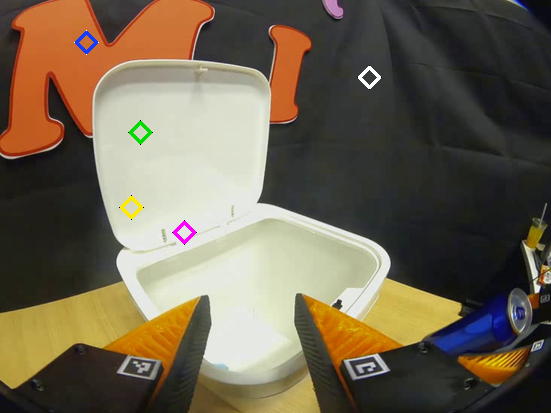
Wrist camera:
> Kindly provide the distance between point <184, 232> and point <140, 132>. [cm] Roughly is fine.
11
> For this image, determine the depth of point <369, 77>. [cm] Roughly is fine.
50
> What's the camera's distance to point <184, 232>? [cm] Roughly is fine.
21
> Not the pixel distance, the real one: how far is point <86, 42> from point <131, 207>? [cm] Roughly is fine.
30
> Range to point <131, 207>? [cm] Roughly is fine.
16
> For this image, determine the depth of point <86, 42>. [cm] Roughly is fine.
18
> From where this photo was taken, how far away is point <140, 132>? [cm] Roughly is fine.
14
